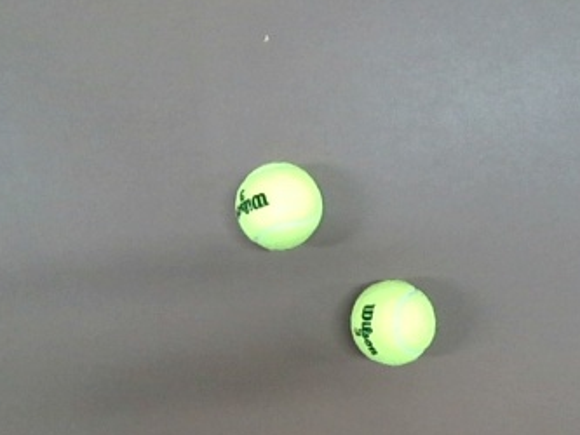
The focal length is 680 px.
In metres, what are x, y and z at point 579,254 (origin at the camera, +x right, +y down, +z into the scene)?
(0.242, 0.031, 0.542)

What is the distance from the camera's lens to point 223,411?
594mm

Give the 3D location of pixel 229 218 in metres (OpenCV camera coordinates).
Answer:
(-0.050, 0.002, 0.580)

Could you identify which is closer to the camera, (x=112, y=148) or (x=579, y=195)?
(x=579, y=195)

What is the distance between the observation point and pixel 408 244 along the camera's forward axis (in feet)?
1.84

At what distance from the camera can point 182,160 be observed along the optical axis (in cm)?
58.2

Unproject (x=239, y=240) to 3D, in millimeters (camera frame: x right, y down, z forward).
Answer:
(-42, 21, 581)

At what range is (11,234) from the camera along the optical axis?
0.61m

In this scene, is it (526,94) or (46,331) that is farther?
(46,331)

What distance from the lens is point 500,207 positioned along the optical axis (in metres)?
0.55

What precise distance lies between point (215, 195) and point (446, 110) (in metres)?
0.20

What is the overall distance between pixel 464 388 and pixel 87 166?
373mm

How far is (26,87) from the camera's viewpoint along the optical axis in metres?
0.59

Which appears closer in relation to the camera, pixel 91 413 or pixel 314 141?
pixel 314 141

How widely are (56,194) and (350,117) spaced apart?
10.14 inches

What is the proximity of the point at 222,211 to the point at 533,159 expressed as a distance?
10.34 inches

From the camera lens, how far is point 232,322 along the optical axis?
0.59 metres

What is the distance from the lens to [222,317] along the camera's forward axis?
588 mm

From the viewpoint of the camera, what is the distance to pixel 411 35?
0.55 meters

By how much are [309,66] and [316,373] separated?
25.8cm

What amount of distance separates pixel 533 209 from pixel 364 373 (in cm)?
20.0
